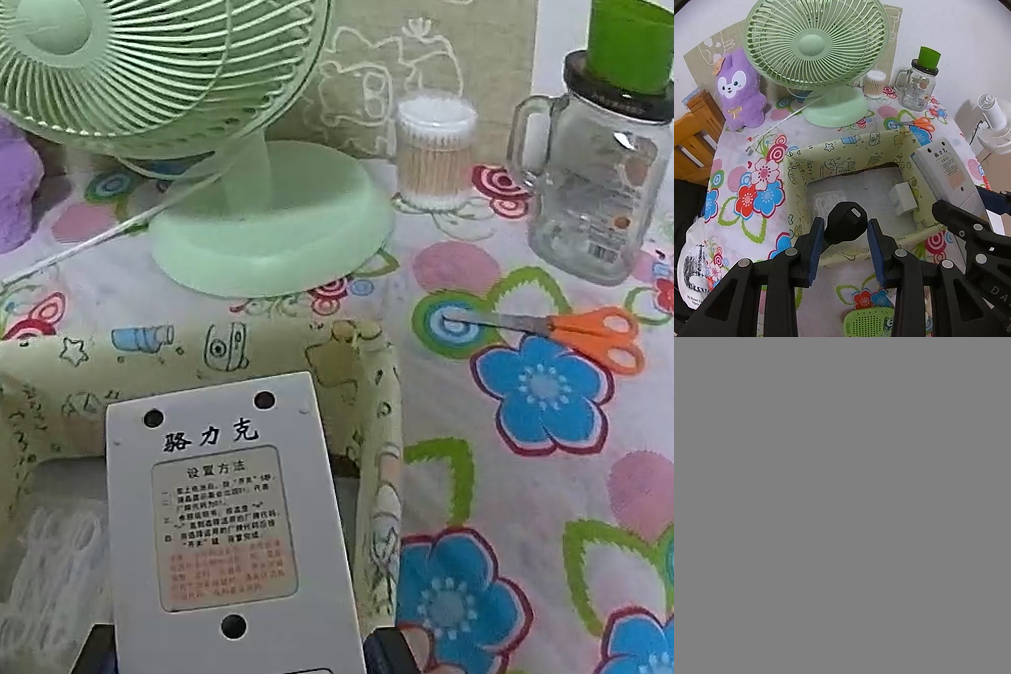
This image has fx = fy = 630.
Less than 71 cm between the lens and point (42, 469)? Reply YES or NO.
YES
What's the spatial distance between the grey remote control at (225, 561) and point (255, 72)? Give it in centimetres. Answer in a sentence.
Taking depth into account, the grey remote control at (225, 561) and point (255, 72) are 22.1 cm apart.
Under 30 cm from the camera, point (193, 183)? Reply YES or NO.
NO
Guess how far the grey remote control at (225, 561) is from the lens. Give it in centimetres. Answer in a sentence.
From the viewpoint of this photo, the grey remote control at (225, 561) is 10.4 cm away.
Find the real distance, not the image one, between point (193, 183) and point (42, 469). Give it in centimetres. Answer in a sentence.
The estimated distance from point (42, 469) to point (193, 183) is 25.0 cm.
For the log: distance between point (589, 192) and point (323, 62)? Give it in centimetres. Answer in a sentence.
From point (589, 192) to point (323, 62) it is 22.4 cm.
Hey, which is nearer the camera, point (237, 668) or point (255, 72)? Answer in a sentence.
Of point (255, 72) and point (237, 668), the one nearer the lens is point (237, 668).
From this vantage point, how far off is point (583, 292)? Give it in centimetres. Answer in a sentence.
The camera's distance to point (583, 292) comes out to 39.8 cm.
